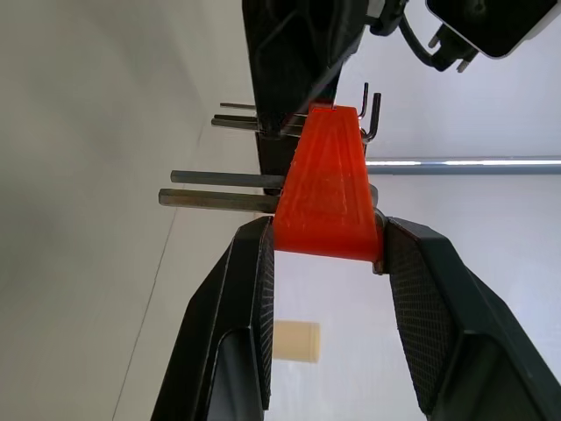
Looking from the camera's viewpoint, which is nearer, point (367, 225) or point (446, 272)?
point (446, 272)

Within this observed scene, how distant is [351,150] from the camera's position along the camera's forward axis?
0.120 m

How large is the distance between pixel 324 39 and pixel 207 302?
2.51 inches

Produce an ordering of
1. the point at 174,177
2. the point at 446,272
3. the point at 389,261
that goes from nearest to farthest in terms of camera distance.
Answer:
the point at 446,272 < the point at 389,261 < the point at 174,177

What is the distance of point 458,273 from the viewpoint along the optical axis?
0.067m

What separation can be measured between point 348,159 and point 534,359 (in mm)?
75

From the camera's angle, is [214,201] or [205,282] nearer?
[205,282]

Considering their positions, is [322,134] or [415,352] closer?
[415,352]

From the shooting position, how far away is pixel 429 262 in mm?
69

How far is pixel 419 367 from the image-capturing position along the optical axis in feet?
0.234

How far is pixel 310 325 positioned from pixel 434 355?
426 millimetres

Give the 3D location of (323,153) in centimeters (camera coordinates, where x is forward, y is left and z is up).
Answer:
(11.8, -1.6, 1.9)

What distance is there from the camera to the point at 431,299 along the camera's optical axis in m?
0.066

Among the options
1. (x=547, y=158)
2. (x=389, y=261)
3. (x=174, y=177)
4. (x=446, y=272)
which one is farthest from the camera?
(x=547, y=158)

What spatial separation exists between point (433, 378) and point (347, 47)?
0.075m

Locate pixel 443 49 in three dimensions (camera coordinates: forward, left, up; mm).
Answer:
(154, -76, 72)

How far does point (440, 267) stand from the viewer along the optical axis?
0.068m

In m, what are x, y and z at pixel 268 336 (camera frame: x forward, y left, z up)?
(0.075, 0.002, -0.028)

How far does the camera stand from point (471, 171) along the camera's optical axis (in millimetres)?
852

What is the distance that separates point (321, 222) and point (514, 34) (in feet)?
0.364

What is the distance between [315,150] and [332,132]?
0.013 meters

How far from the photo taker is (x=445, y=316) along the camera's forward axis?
61 millimetres

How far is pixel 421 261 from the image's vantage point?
7.2cm
